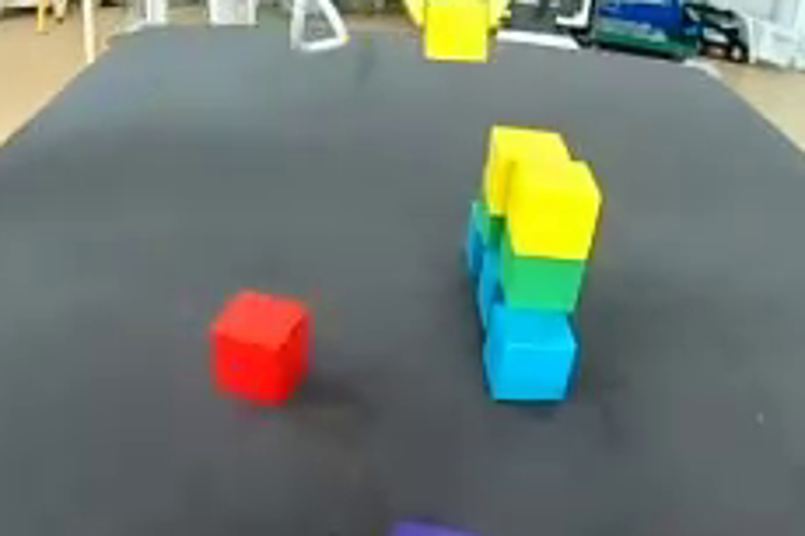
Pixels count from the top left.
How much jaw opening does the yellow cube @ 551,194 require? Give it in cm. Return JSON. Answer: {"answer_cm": 3.5}
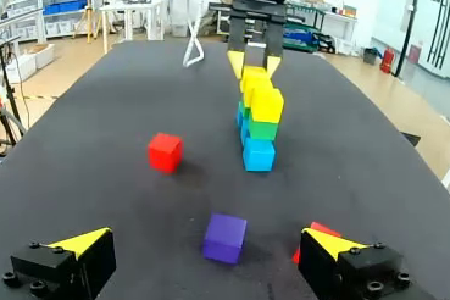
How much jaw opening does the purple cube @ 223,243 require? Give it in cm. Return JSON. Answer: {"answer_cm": 2.8}
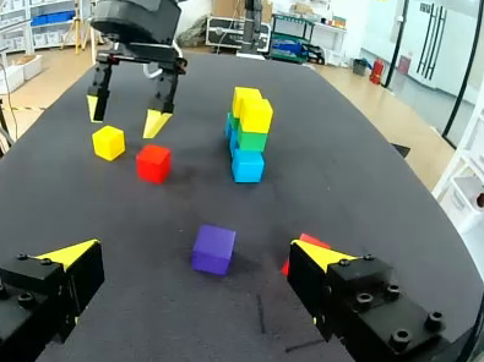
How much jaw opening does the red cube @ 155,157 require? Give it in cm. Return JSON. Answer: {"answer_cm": 3.7}
